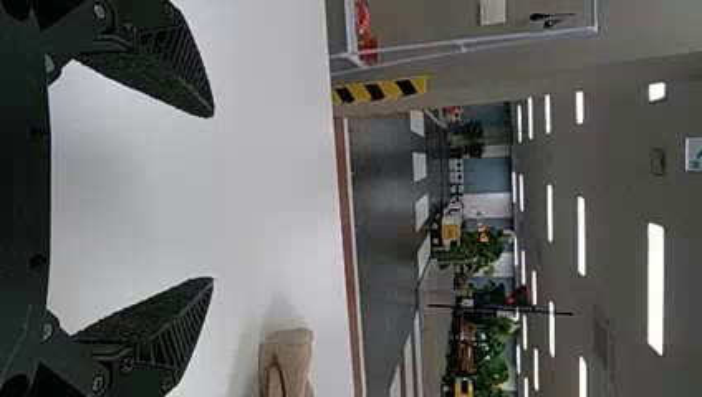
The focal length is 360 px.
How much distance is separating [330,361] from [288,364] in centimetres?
18.8

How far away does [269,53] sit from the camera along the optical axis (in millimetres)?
468

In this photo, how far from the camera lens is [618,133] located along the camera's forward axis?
13.863ft

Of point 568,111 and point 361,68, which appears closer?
point 361,68

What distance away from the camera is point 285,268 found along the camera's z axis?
482 millimetres

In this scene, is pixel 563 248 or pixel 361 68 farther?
pixel 563 248

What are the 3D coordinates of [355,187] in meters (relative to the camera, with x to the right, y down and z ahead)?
(0.037, -0.087, 3.343)

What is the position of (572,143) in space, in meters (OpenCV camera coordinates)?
(3.804, -0.932, 6.130)

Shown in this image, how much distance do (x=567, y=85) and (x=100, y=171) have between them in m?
2.510

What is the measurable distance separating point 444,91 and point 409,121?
4.504 metres

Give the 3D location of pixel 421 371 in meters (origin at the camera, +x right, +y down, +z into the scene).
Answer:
(1.271, 3.163, 6.463)

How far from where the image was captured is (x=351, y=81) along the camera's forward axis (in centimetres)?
213.5

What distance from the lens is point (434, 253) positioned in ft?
28.539

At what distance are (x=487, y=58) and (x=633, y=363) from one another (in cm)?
418.8

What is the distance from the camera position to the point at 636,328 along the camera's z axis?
3.908 meters

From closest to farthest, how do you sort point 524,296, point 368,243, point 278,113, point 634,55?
point 278,113, point 634,55, point 368,243, point 524,296

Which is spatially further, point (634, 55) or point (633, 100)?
point (633, 100)

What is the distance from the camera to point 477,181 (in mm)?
12337

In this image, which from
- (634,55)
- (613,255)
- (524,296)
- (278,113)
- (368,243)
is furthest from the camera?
(524,296)

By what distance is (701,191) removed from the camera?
273.4cm

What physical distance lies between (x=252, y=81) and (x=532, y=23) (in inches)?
73.80

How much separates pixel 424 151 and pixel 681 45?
6.788 meters

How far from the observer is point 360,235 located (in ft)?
11.298
